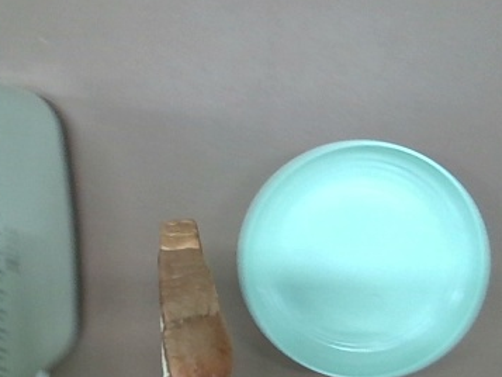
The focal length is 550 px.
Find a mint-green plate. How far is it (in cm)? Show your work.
Position in the image: (364, 241)
Edges: (238, 260), (490, 260)
Size in the image = 490 - 238 = 252 px
Real size ≈ 20.3 cm
Distance from the camera = focal length × real size / size in the image = 550 × 20.3 / 252 = 44.3 cm
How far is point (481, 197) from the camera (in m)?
0.453
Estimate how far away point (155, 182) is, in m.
0.483
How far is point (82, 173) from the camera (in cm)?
48.9
